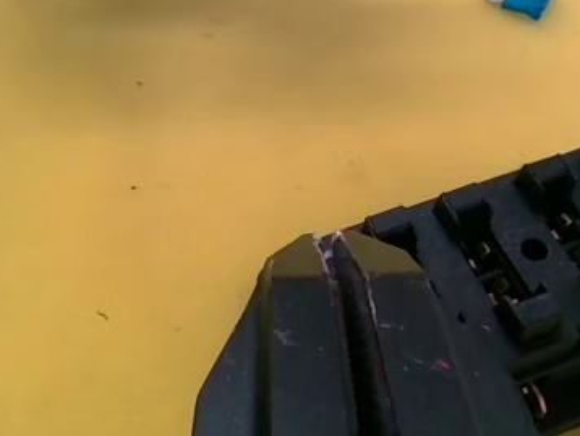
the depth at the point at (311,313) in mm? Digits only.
72
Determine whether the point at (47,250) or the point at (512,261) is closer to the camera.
point at (512,261)
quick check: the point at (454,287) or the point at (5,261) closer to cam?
point at (454,287)
